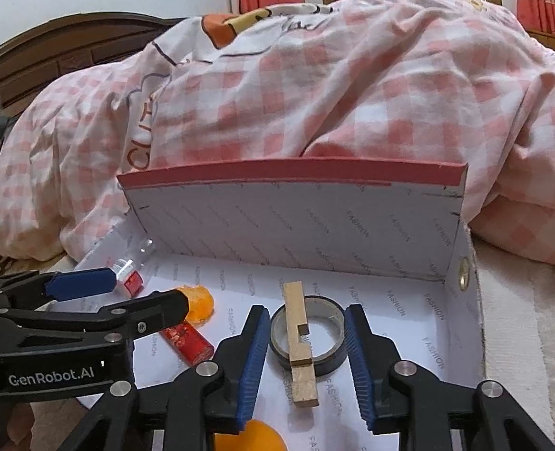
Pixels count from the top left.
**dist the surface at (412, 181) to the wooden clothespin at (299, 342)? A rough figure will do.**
104 mm.

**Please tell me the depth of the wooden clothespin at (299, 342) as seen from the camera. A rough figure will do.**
142 mm.

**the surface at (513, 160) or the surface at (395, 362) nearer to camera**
The surface at (395, 362).

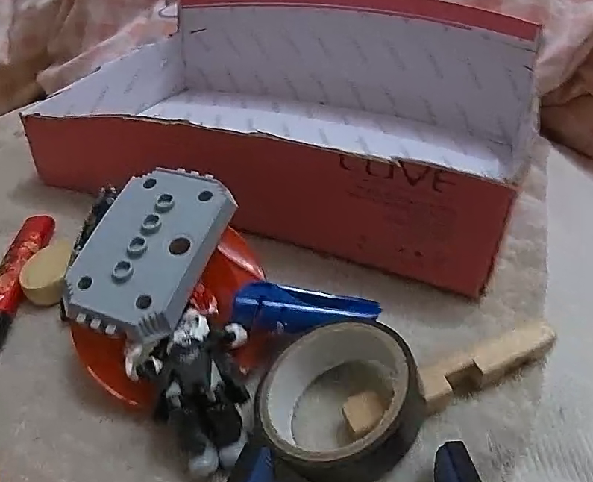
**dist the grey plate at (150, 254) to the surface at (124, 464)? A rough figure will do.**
67 mm.

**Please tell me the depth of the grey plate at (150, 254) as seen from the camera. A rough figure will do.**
143 mm.

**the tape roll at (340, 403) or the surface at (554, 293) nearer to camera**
The tape roll at (340, 403).

